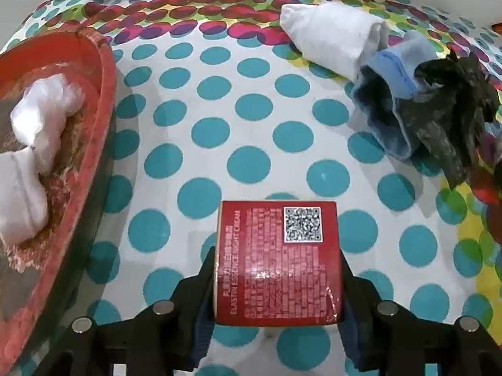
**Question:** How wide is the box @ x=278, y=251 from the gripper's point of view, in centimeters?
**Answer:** I'd estimate 4.2 cm.

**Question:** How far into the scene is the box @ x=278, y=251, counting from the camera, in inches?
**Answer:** Roughly 3.6 in from the viewpoint.

